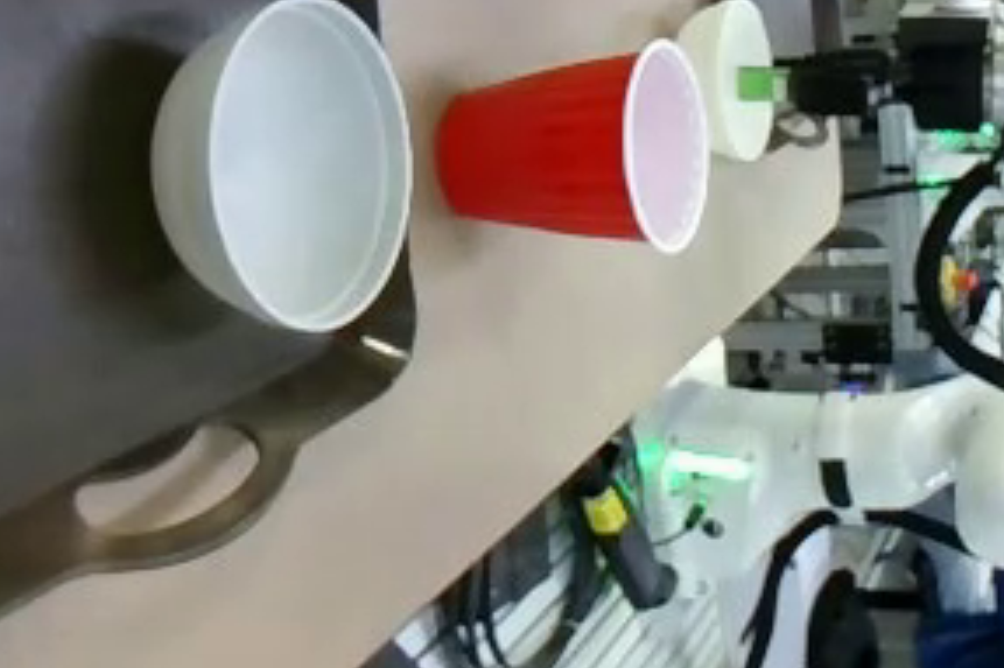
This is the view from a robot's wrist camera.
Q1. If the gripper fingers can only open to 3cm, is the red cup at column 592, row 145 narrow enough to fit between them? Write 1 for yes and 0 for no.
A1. 0

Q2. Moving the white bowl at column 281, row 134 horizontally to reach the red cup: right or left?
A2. right

